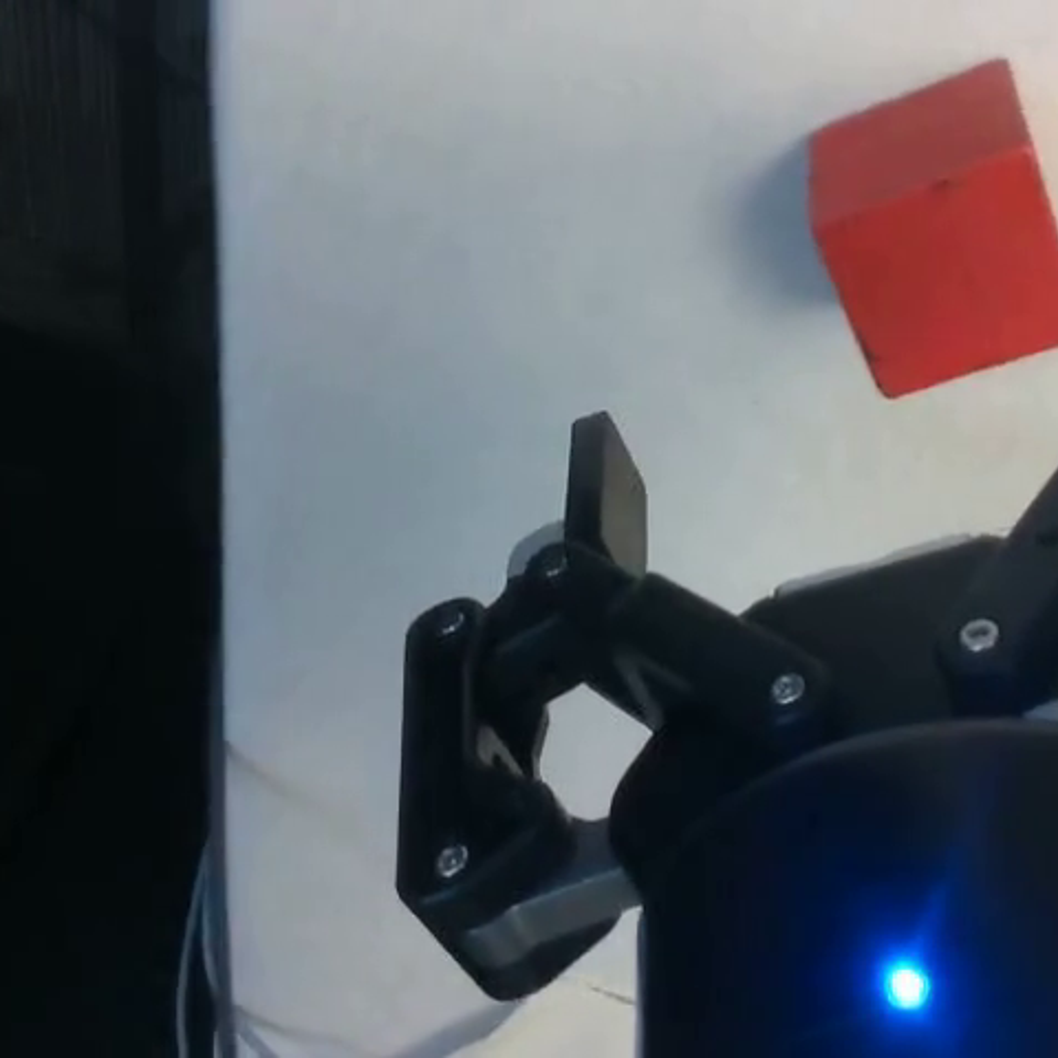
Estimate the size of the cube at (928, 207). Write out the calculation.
Real size ≈ 6.7 cm
Edge pixels: (894, 101), (980, 369)
Size in the image = √((980 - 894)² + (369 - 101)²) = 281 px
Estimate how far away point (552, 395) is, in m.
0.381
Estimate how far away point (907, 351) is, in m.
0.305
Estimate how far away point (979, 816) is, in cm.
11.2
